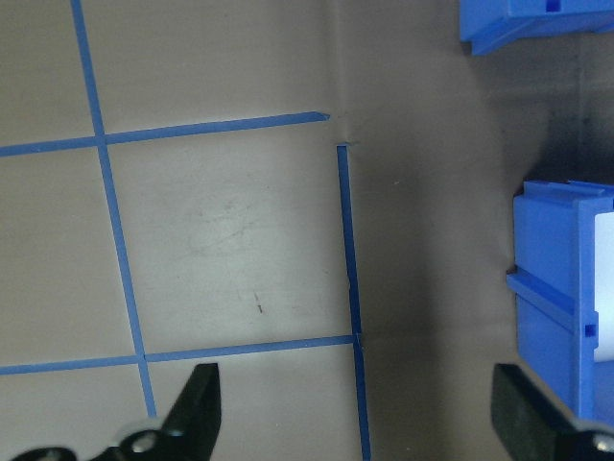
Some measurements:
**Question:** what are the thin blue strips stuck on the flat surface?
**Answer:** strips of blue tape

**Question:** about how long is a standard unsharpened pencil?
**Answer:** a standard unsharpened pencil is about 19 cm long, or 7.5 inches.

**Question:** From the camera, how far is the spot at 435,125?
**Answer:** ~443 millimeters

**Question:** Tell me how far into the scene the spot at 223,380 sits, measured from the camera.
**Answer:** ~499 millimeters

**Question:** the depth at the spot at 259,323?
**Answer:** ~485 millimeters

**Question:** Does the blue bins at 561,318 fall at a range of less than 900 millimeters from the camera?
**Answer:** Yes

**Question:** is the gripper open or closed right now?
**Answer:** the gripper is open, with its two fingers spread apart.

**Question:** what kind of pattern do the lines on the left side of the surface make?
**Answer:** they form a grid of roughly square cells.

